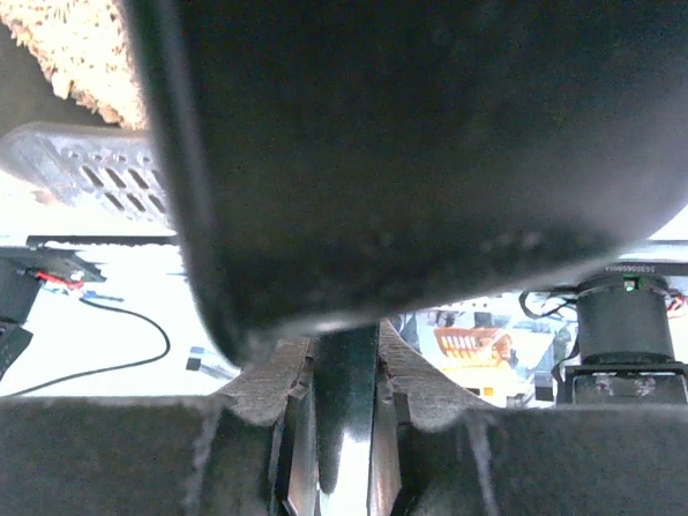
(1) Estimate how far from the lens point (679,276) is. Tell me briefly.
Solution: The z-distance from the camera to point (679,276) is 13.7 inches.
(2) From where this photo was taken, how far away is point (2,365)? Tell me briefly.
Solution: Relative to the camera, point (2,365) sits at a depth of 17.8 inches.
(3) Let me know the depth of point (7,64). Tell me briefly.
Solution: The camera sees point (7,64) at a depth of 7.4 inches.
